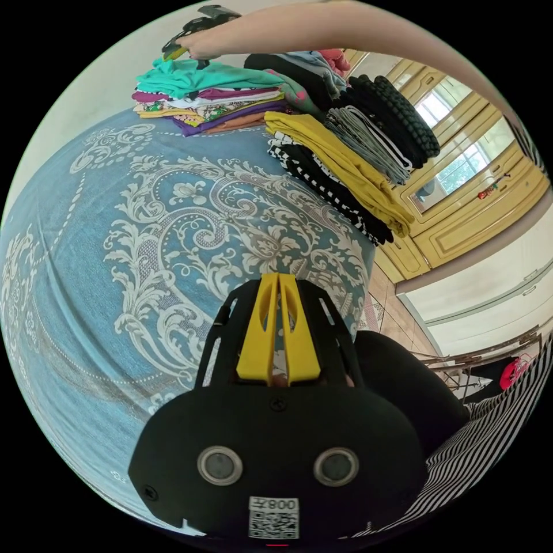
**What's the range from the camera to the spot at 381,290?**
roughly 184.3 centimetres

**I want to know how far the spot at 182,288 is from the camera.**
roughly 23.3 centimetres

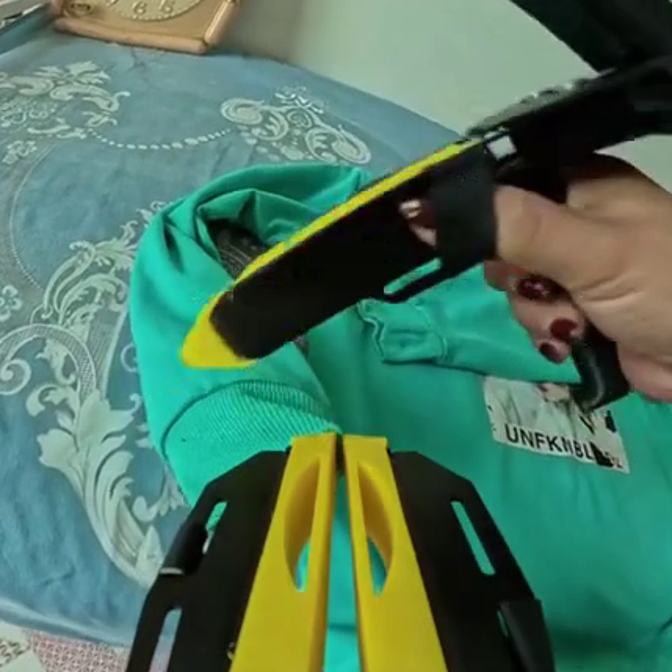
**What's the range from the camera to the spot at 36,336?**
roughly 44.4 centimetres

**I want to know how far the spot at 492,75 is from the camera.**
roughly 131.2 centimetres

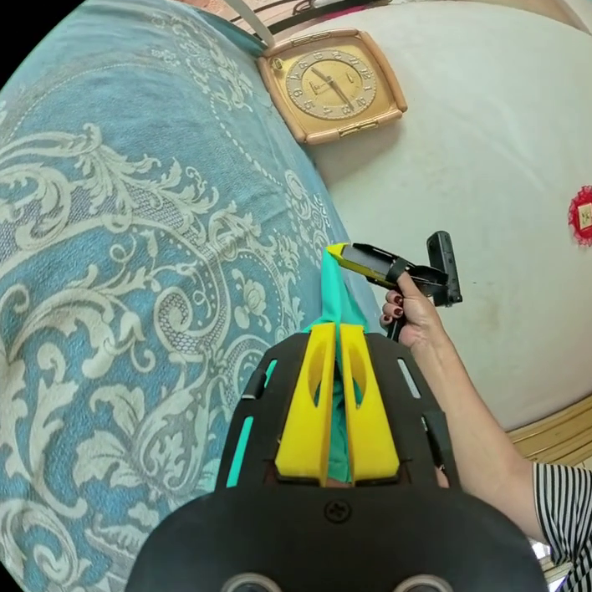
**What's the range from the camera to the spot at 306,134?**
roughly 90.3 centimetres

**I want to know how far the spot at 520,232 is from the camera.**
roughly 91.7 centimetres

